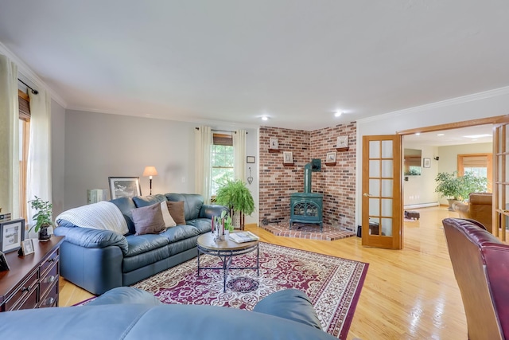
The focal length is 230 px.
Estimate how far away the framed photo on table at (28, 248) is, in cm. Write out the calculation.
Edge pixels: (26, 239), (29, 254)
True size ≈ 11.5 cm
Size in the image = sqrt((29 - 26)^2 + (254 - 239)^2) = 15 px
Depth = focal length * true size / size in the image = 230 * 11.5 / 15 = 176.3 cm
